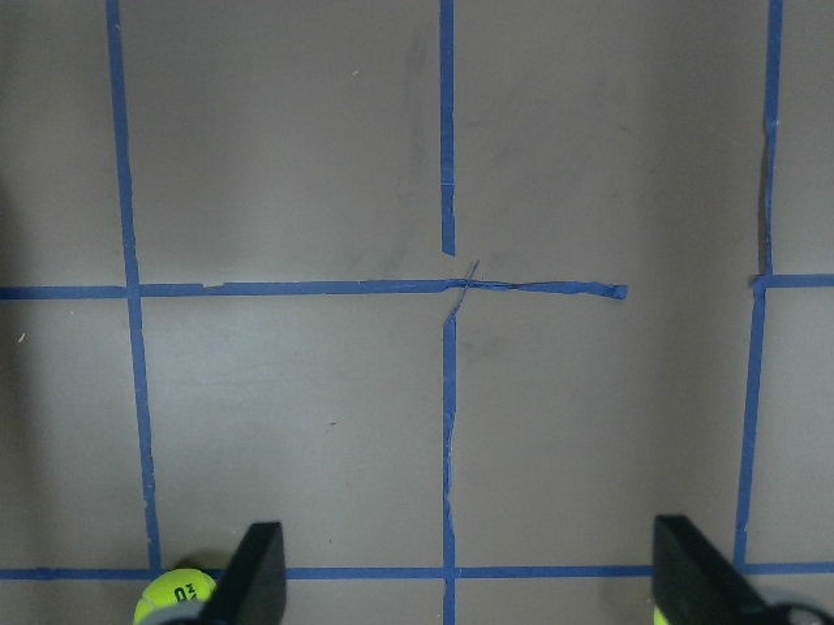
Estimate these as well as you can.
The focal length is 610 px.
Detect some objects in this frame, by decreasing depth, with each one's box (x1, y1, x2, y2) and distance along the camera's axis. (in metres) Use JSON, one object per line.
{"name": "blue tape", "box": [0, 568, 159, 582], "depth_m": 0.497}
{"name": "blue tape", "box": [287, 568, 444, 581], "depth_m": 0.495}
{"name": "blue tape", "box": [457, 565, 652, 579], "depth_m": 0.491}
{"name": "blue tape", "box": [740, 561, 834, 576], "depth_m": 0.490}
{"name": "blue tape", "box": [0, 286, 126, 301], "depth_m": 0.466}
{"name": "blue tape", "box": [753, 275, 834, 289], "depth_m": 0.458}
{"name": "yellow ball", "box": [133, 569, 216, 625], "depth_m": 0.453}
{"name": "blue tape", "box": [439, 0, 456, 257], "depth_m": 0.444}
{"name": "blue tape", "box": [764, 0, 783, 275], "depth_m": 0.441}

